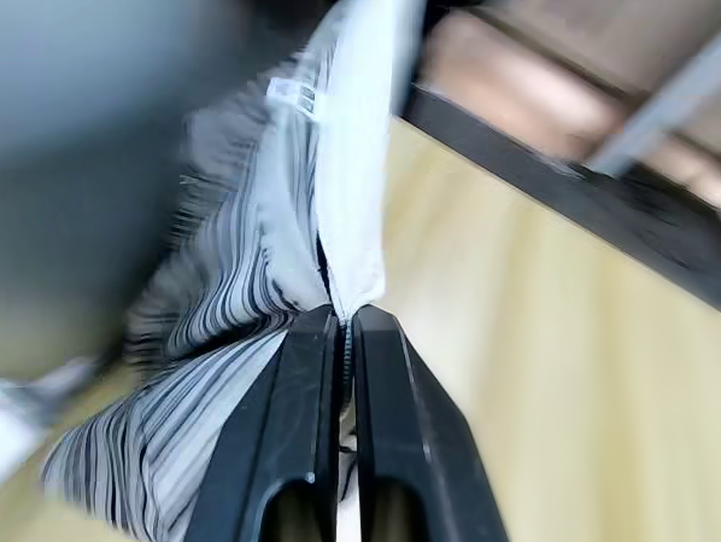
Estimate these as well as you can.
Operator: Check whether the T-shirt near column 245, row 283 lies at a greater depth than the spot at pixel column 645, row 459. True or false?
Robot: false
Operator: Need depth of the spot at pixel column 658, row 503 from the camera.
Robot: 38.3 centimeters
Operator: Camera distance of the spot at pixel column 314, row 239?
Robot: 10.8 centimeters
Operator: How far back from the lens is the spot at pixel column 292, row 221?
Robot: 11.8 centimeters
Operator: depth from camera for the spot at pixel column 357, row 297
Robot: 9.7 centimeters
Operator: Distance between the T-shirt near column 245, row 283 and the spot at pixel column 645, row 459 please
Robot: 51.0 centimeters
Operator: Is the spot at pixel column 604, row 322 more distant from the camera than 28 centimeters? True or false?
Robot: true
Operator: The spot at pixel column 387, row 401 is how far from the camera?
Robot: 6.2 centimeters
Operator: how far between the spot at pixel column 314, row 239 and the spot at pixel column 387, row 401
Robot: 5.9 centimeters
